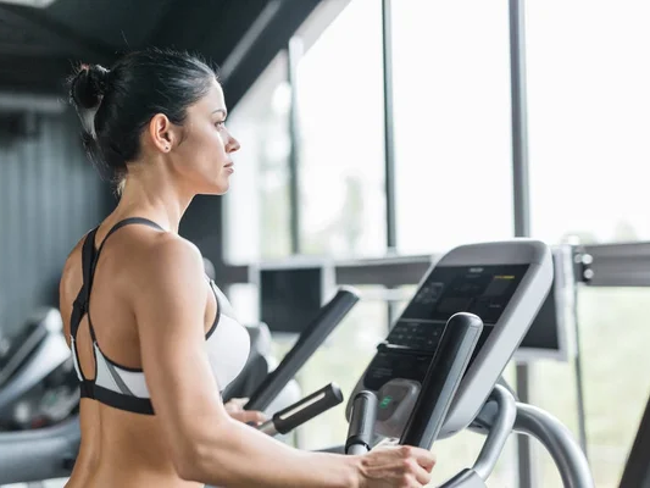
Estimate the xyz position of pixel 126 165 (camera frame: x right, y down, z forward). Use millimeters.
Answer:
(-356, -141, 1675)

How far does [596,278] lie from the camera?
2508mm

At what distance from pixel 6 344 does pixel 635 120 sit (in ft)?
14.0

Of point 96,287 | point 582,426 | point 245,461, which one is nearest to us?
point 245,461

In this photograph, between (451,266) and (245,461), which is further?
(451,266)

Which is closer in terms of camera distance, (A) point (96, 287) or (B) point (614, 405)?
(A) point (96, 287)

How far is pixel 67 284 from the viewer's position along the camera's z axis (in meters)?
1.71

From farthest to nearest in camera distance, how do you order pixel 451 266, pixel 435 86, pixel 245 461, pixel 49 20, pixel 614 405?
1. pixel 49 20
2. pixel 435 86
3. pixel 614 405
4. pixel 451 266
5. pixel 245 461

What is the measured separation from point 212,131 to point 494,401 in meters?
0.69

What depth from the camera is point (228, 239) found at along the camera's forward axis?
5.08m

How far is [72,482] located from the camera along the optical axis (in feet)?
5.29

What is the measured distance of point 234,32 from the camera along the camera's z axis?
469 cm

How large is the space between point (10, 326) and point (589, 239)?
13.8ft

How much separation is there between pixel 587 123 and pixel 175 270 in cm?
179

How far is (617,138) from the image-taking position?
269 cm

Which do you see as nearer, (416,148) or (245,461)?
(245,461)

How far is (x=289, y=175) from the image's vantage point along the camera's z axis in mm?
4454

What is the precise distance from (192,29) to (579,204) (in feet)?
9.32

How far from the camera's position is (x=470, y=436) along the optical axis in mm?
3076

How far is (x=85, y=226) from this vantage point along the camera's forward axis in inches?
235

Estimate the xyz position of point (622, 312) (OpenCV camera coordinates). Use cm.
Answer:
(83, 19, 259)

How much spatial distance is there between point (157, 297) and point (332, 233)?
2847 millimetres

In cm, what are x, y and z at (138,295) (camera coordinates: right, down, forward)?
(-28, 8, 139)
